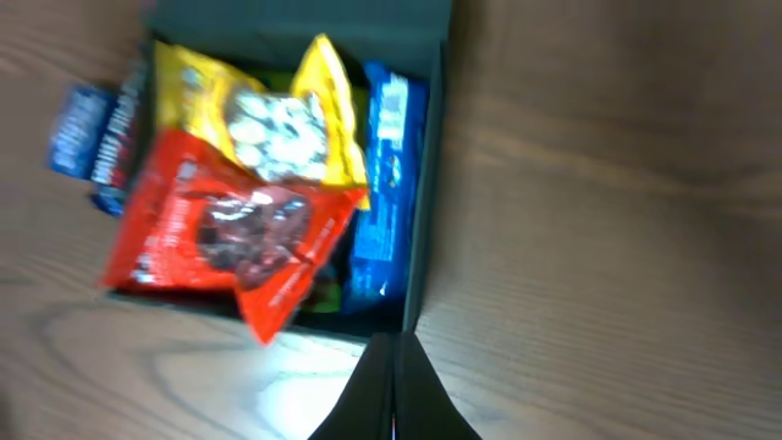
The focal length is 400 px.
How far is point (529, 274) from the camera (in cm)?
29.2
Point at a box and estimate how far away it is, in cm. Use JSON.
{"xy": [251, 32], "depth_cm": 25.1}
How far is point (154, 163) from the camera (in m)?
0.267
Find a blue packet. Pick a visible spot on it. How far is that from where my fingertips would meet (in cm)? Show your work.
Where the fingertips would meet: pixel (386, 363), depth: about 9.5 cm
Blue packet: pixel (379, 273), depth: about 26.5 cm
Ahead = object depth - fingertip depth = 26.5 - 9.5 = 17.0 cm
Right of the fingertips: about -0.5 cm
Down from the fingertips: about 0.2 cm
Straight-line distance = sqrt(ahead^2 + right^2 + down^2) = sqrt(17.0^2 + (-0.5)^2 + 0.2^2) = 17.0 cm
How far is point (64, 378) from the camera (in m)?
0.345
